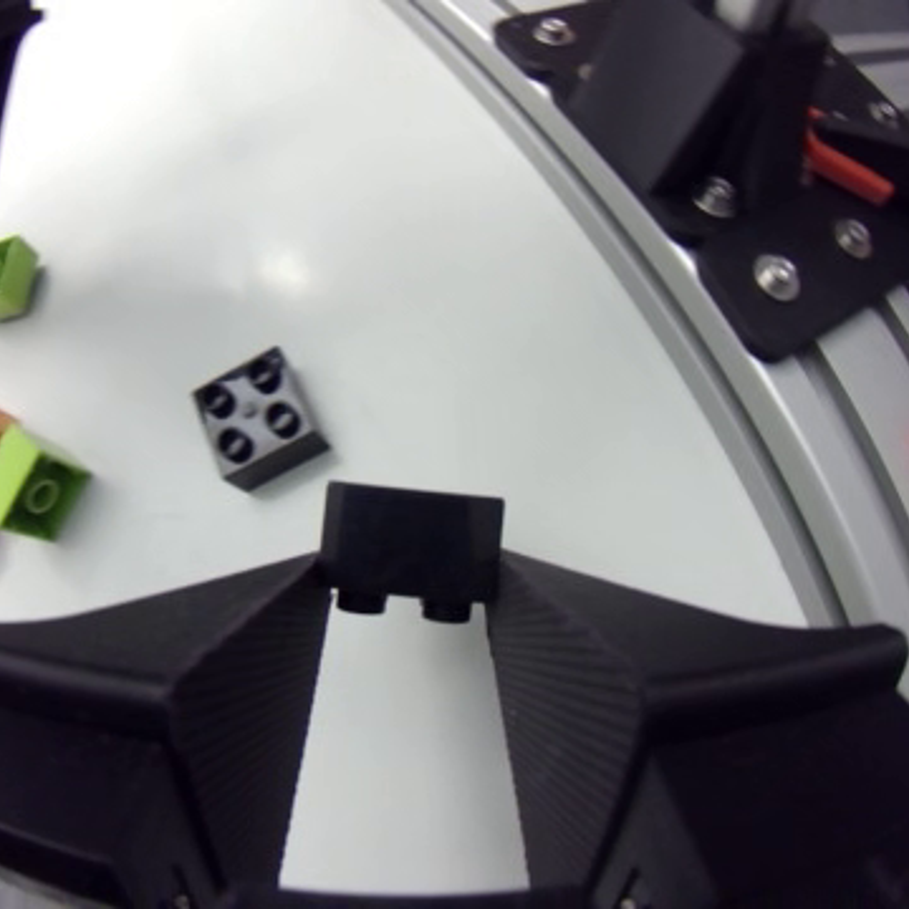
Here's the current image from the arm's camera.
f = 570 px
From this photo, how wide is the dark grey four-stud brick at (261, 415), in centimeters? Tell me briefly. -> 3.2 cm wide.
